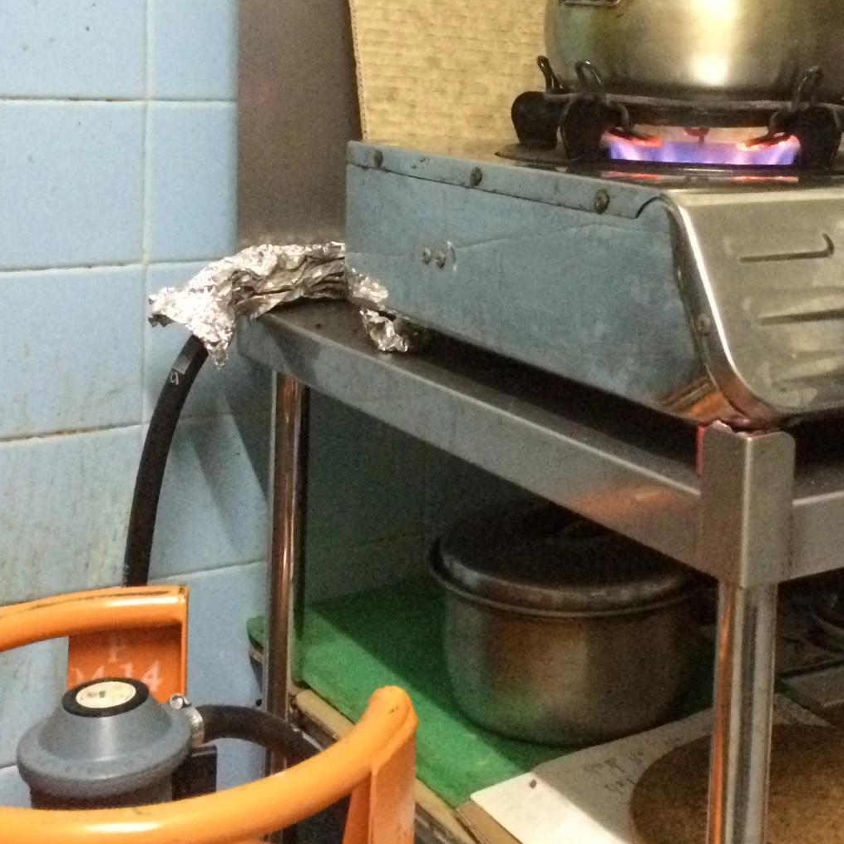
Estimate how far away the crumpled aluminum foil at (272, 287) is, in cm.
104.2
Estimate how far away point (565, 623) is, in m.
0.991
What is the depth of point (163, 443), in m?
1.061
